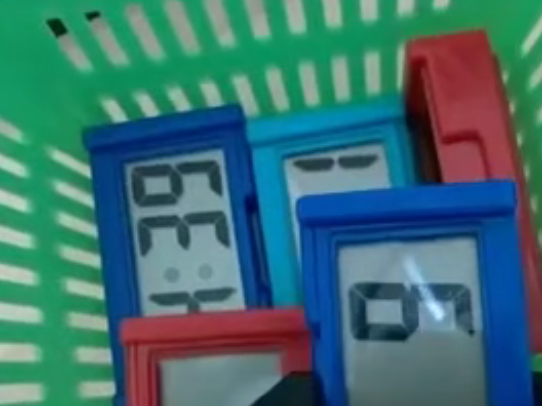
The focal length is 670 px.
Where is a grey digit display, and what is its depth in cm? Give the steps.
Location: (409, 281)
Opposite edges: (347, 398), (484, 389)
Apparent size = sqrt((484 - 347)^2 + (398 - 389)^2) = 137 px
Real size ≈ 2.1 cm
Depth = focal length * real size / apparent size = 670 * 2.1 / 137 = 10.3 cm
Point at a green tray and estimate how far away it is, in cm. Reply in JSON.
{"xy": [255, 7], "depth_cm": 12.0}
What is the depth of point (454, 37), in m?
0.127
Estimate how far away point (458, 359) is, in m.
0.099
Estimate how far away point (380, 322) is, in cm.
10.1
